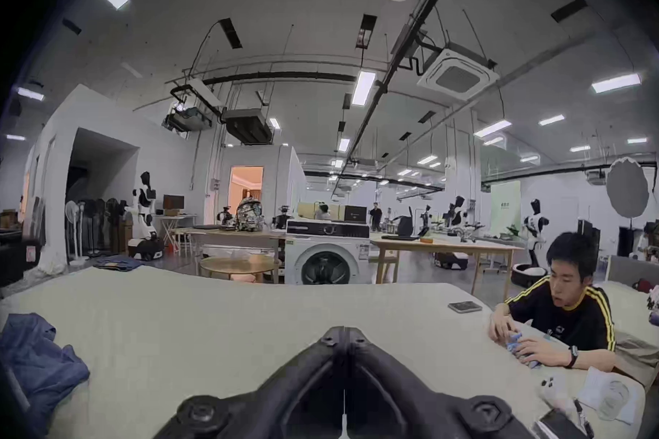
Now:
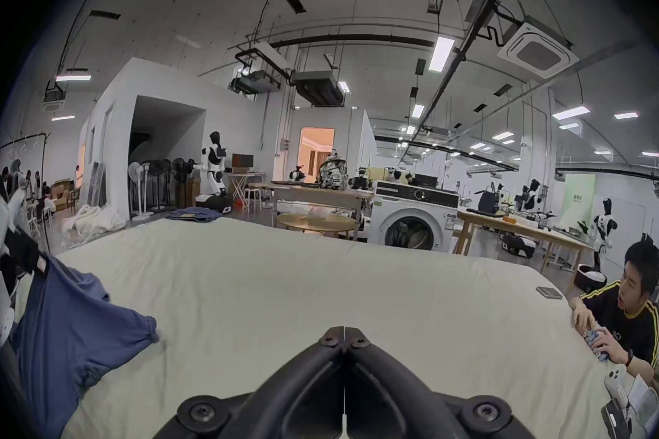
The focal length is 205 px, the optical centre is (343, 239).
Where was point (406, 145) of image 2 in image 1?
[336, 178]
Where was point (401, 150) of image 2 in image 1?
[332, 184]
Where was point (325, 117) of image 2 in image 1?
[254, 155]
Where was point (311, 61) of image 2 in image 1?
[243, 98]
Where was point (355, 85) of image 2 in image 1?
[285, 121]
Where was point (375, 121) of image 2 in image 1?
[305, 157]
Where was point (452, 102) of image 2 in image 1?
[379, 133]
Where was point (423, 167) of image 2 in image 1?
[355, 198]
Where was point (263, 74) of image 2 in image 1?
[196, 111]
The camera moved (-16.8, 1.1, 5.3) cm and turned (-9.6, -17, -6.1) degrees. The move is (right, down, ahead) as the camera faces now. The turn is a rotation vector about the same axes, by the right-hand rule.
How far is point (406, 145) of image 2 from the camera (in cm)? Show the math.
Same point in image 1: (336, 178)
Lens distortion: too large to triangulate
Depth ≈ 759.9 cm
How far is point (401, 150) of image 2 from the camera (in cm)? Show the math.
Same point in image 1: (332, 184)
Lens distortion: too large to triangulate
Depth ≈ 771.4 cm
